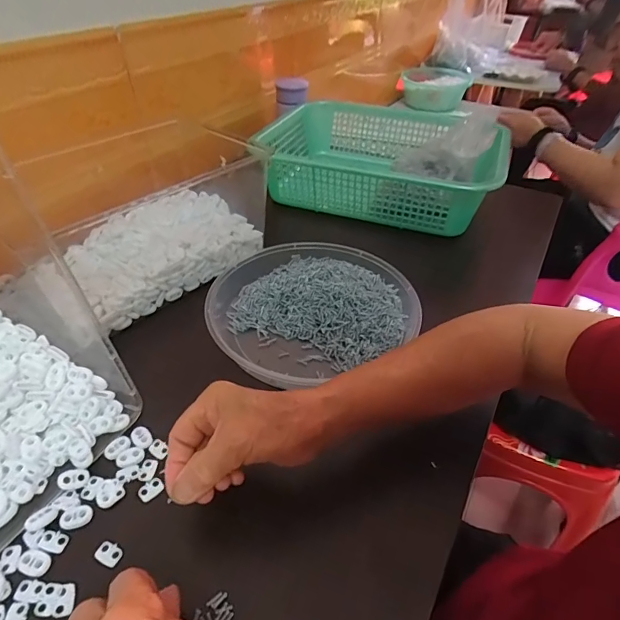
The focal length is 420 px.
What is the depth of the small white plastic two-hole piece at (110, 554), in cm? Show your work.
Endpoints: (117, 543), (102, 565)
Physical size ≈ 1.9 cm
Size in the image = √((117 - 102)² + (565 - 543)²) = 27 px
Depth = focal length × physical size / size in the image = 420 × 1.9 / 27 = 29.6 cm
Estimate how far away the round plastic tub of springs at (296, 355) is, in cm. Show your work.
Endpoints: (204, 316), (422, 316)
Physical size ≈ 25.5 cm
Size in the image = 422 - 204 = 218 px
Depth = focal length × physical size / size in the image = 420 × 25.5 / 218 = 49.1 cm
